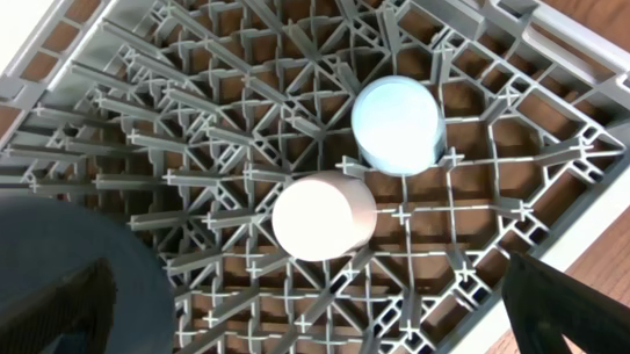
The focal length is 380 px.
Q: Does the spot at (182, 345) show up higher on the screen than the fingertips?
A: no
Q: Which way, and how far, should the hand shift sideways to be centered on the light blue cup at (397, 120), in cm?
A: right: 5.5 centimeters
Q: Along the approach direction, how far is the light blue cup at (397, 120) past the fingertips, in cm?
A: about 16.4 centimeters
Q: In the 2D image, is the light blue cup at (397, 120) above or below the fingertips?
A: above
